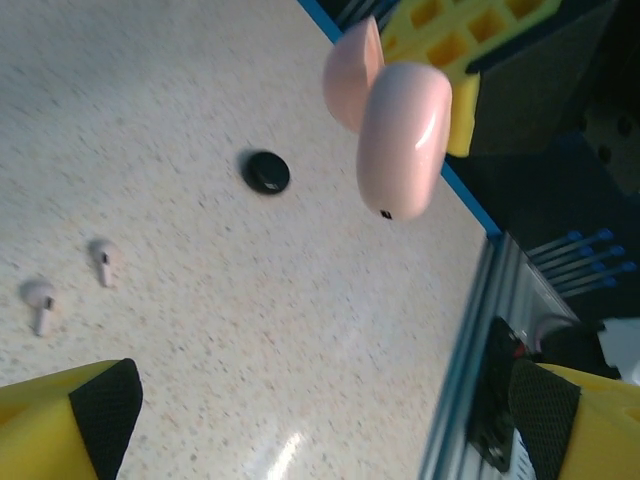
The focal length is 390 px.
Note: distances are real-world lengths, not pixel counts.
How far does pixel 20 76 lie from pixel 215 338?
25.0cm

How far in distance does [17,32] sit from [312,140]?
29.1 cm

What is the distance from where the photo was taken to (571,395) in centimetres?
7.4

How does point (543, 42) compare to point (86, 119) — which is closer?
point (543, 42)

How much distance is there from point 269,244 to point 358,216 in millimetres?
140

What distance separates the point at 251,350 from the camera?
31.8 cm

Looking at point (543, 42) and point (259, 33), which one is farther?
point (259, 33)

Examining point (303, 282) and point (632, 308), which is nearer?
point (303, 282)

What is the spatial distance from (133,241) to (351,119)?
24.2cm

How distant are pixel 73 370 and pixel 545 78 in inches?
5.56

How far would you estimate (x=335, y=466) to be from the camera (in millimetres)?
321

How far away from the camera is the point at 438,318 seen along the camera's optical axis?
0.485m

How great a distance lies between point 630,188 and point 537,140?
0.035 m

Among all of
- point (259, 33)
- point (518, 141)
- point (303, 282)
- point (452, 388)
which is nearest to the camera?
point (518, 141)

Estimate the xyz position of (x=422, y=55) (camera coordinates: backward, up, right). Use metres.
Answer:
(-0.117, 0.056, 0.031)

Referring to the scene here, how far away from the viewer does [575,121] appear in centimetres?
13.7

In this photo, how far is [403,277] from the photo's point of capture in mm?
477

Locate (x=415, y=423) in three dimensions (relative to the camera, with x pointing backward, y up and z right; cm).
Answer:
(-39.3, -18.7, 9.7)

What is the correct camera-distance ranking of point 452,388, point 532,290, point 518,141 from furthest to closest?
point 532,290
point 452,388
point 518,141

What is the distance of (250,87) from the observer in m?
0.449

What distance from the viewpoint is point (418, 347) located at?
44.1 cm

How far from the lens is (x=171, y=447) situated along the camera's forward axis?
0.841ft

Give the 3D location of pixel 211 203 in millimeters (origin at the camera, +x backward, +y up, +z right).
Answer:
(-354, 33, -98)
